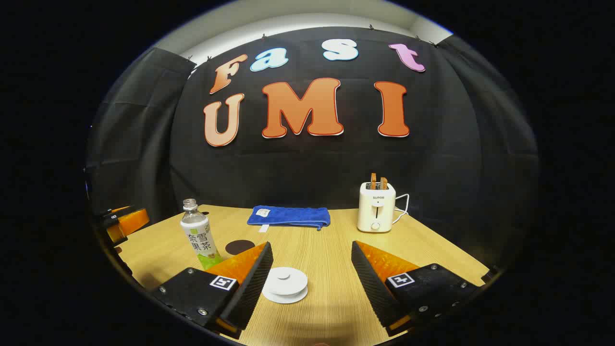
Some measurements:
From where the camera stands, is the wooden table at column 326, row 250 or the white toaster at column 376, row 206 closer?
the wooden table
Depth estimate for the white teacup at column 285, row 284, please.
18.8 cm
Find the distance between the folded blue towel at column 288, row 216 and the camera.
61.1 cm
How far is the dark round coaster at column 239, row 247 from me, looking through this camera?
39.0 cm
